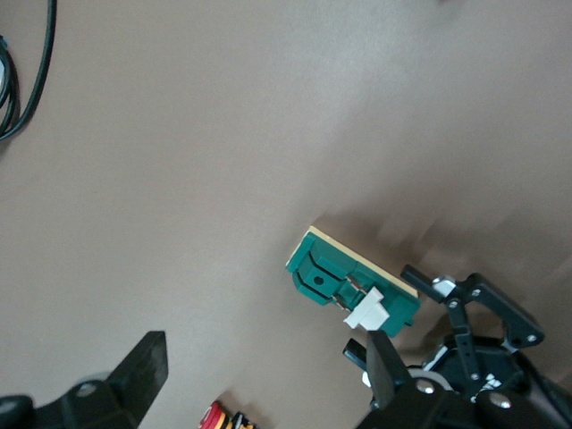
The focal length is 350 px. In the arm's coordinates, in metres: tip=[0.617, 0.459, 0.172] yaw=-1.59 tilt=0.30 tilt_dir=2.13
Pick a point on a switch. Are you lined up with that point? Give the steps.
Switch: at (335, 268)
Where the gripper would land: (318, 236)
Offset right in the picture ≈ 0.018 m
Offset up in the picture ≈ -0.019 m
Picture right, in the arm's axes = (cos(yaw), sin(yaw)) = (cos(-1.59), sin(-1.59)) = (-0.019, -1.000)
Picture up, in the arm's axes = (-sin(yaw), cos(yaw)) = (1.000, -0.019)
Move = offset right × picture right + offset up × picture up = 0.018 × (-0.019, -1.000) + (-0.019) × (1.000, -0.019) = (-0.019, -0.018) m
New position = tip + move = (0.617, 0.459) + (-0.019, -0.018) = (0.598, 0.441) m
Length of the move = √((-0.019)² + (-0.018)²) = 0.026 m
Lined up (within 0.02 m)? 0.026 ≥ 0.02, so no
